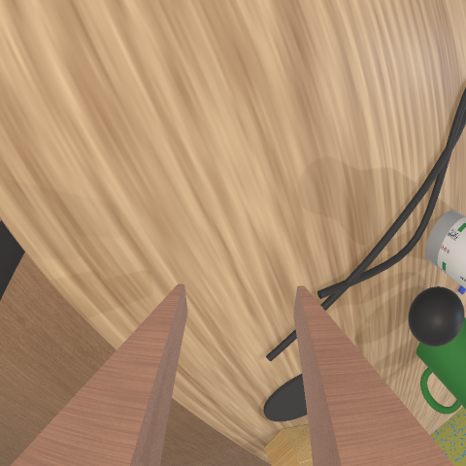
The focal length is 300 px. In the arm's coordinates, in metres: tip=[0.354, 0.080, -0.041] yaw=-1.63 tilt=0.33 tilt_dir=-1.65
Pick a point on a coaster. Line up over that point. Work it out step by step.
Coaster: at (286, 401)
Spot straight below the gripper: (217, 252)
Offset right in the picture ~ 0.061 m
Offset up in the picture ~ -0.177 m
Picture right, in the arm's axes = (cos(yaw), sin(yaw)) = (cos(-1.63), sin(-1.63)) = (-0.059, -0.998)
Picture up, in the arm's axes = (-sin(yaw), cos(yaw)) = (0.998, -0.059)
Move = offset right * picture right + offset up * picture up = 0.061 * (-0.059, -0.998) + (-0.177) * (0.998, -0.059) = (-0.180, -0.050) m
New position = tip + move = (0.354, 0.080) + (-0.180, -0.050) = (0.174, 0.030) m
Length of the move = sqrt((-0.180)**2 + (-0.050)**2) = 0.187 m
Lined up before moving (within 0.02 m)? 0.187 >= 0.02, so no
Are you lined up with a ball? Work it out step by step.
Ball: at (436, 316)
Spot straight below the gripper: (217, 252)
Offset right in the picture ~ 0.177 m
Offset up in the picture ~ -0.077 m
Picture right, in the arm's axes = (cos(yaw), sin(yaw)) = (cos(-1.63), sin(-1.63)) = (-0.059, -0.998)
Picture up, in the arm's axes = (-sin(yaw), cos(yaw)) = (0.998, -0.059)
Move = offset right * picture right + offset up * picture up = 0.177 * (-0.059, -0.998) + (-0.077) * (0.998, -0.059) = (-0.087, -0.172) m
New position = tip + move = (0.354, 0.080) + (-0.087, -0.172) = (0.267, -0.092) m
Length of the move = sqrt((-0.087)**2 + (-0.172)**2) = 0.193 m
Lined up (within 0.02 m)? 0.193 >= 0.02, so no
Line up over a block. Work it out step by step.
Block: at (290, 448)
Spot straight below the gripper: (217, 252)
Offset right in the picture ~ 0.066 m
Offset up in the picture ~ -0.253 m
Picture right, in the arm's axes = (cos(yaw), sin(yaw)) = (cos(-1.63), sin(-1.63)) = (-0.059, -0.998)
Picture up, in the arm's axes = (-sin(yaw), cos(yaw)) = (0.998, -0.059)
Move = offset right * picture right + offset up * picture up = 0.066 * (-0.059, -0.998) + (-0.253) * (0.998, -0.059) = (-0.256, -0.051) m
New position = tip + move = (0.354, 0.080) + (-0.256, -0.051) = (0.098, 0.029) m
Length of the move = sqrt((-0.256)**2 + (-0.051)**2) = 0.261 m
Lined up before moving (within 0.02 m)? 0.261 >= 0.02, so no
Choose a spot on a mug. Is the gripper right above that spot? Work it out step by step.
Mug: at (463, 368)
Spot straight below the gripper: (217, 252)
Offset right in the picture ~ 0.255 m
Offset up in the picture ~ -0.163 m
Picture right, in the arm's axes = (cos(yaw), sin(yaw)) = (cos(-1.63), sin(-1.63)) = (-0.059, -0.998)
Picture up, in the arm's axes = (-sin(yaw), cos(yaw)) = (0.998, -0.059)
Move = offset right * picture right + offset up * picture up = 0.255 * (-0.059, -0.998) + (-0.163) * (0.998, -0.059) = (-0.178, -0.245) m
New position = tip + move = (0.354, 0.080) + (-0.178, -0.245) = (0.176, -0.165) m
Length of the move = sqrt((-0.178)**2 + (-0.245)**2) = 0.303 m
Lined up (within 0.02 m)? 0.303 >= 0.02, so no
